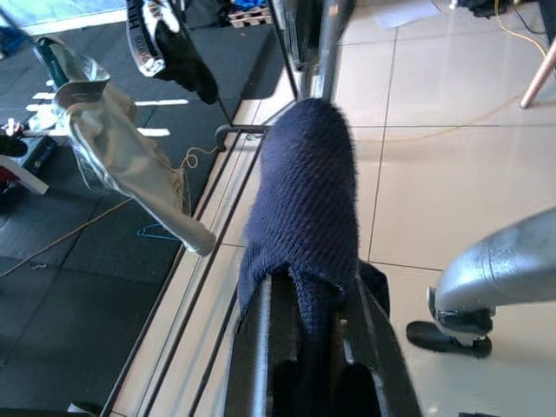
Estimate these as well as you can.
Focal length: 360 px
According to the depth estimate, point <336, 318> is 7 centimeters from the camera.
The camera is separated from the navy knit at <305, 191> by 8 centimeters.
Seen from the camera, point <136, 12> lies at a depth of 75 centimeters.
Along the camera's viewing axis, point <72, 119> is 71 centimeters out.
